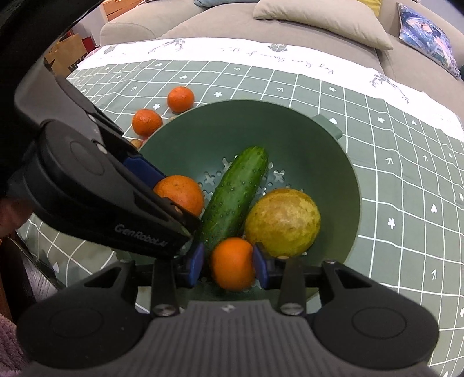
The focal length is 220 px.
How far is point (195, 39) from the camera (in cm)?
47.7
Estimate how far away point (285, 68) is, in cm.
36.9
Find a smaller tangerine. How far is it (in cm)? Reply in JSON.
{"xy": [232, 262], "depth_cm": 13.9}
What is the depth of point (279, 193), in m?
0.178
